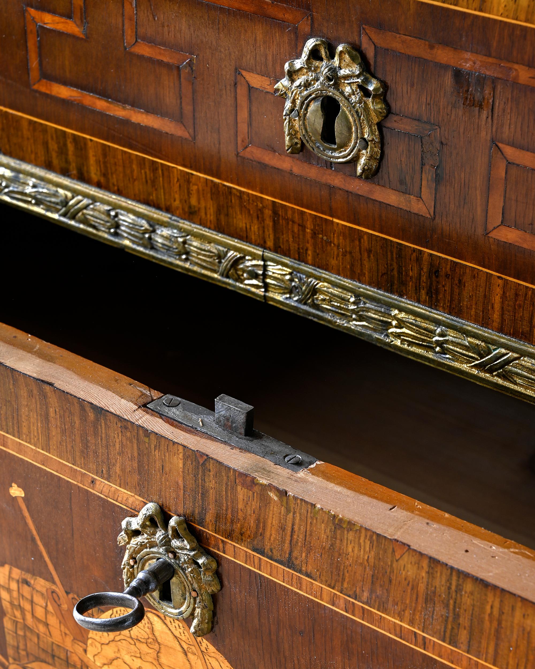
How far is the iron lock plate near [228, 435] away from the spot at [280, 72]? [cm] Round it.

It comes to 16 centimeters.

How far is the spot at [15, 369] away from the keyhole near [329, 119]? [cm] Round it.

It comes to 17 centimeters.

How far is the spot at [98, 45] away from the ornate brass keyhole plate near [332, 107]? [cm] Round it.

It comes to 13 centimeters.

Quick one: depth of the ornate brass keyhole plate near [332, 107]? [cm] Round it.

The depth is 61 centimeters.

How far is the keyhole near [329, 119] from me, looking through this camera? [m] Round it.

I'd say 0.61 meters.

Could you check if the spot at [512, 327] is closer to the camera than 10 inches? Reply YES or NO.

NO

